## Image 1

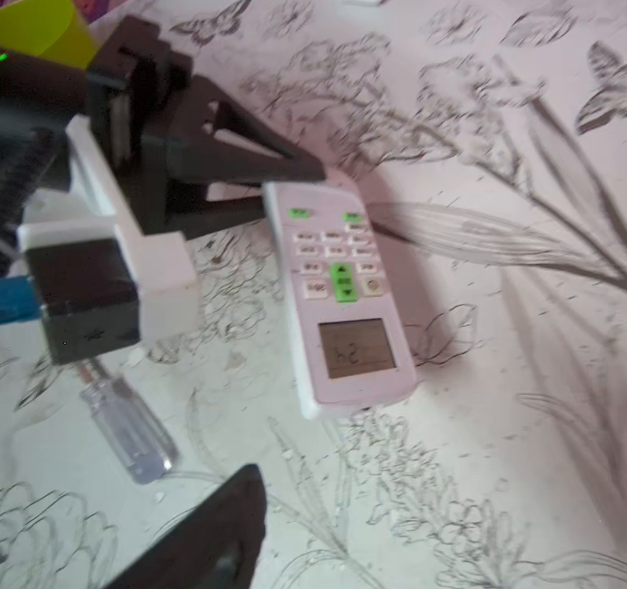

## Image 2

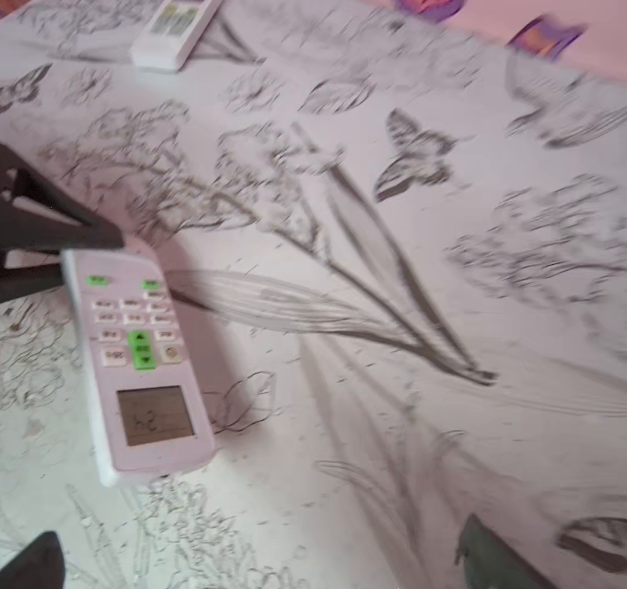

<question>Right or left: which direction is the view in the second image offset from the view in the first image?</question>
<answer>right</answer>
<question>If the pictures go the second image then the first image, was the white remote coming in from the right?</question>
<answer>no</answer>
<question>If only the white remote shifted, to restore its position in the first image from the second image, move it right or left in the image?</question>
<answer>right</answer>
